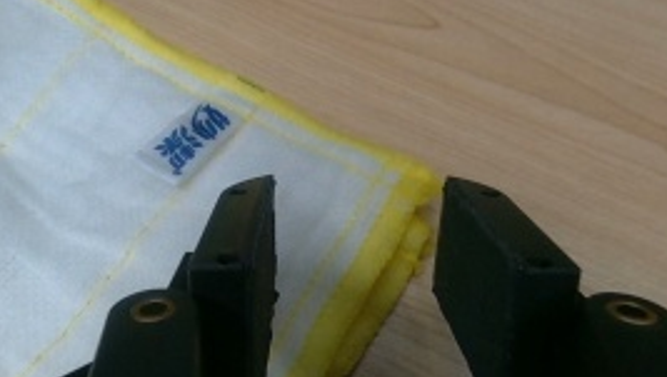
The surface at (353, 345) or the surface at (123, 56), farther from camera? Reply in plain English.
My answer is the surface at (123, 56).
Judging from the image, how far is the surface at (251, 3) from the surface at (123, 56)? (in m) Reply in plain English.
It comes to 0.046 meters.
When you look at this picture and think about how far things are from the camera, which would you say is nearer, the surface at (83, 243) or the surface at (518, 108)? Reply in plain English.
Should be the surface at (83, 243).
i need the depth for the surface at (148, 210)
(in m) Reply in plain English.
I'd say 0.121 meters.
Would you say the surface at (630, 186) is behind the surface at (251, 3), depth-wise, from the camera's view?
No.
